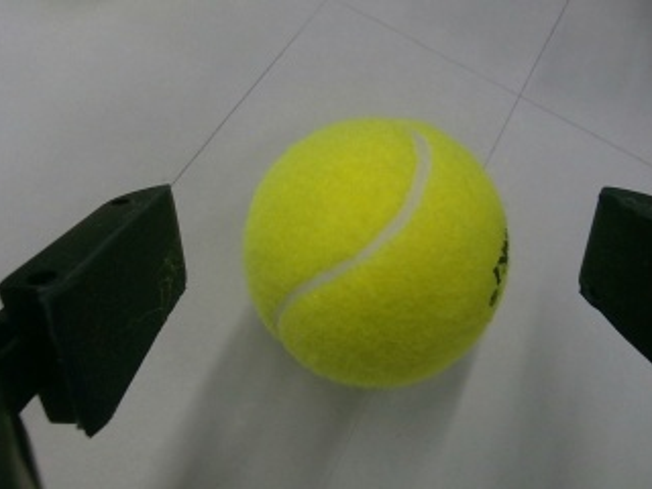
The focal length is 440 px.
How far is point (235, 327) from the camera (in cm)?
13.6
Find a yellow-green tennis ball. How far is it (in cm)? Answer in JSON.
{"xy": [377, 233], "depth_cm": 8.6}
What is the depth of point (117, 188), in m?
0.147
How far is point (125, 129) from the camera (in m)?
0.155
